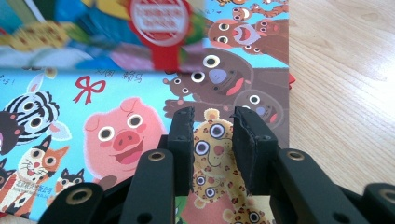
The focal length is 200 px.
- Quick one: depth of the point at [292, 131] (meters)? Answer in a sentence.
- As far as I can tell, the point at [292, 131] is 0.138 metres from the camera.
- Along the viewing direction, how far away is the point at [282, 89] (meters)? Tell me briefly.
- The depth of the point at [282, 89] is 0.129 metres.
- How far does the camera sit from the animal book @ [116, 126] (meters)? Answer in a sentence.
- From where the picture was taken, the animal book @ [116, 126] is about 0.124 metres away.
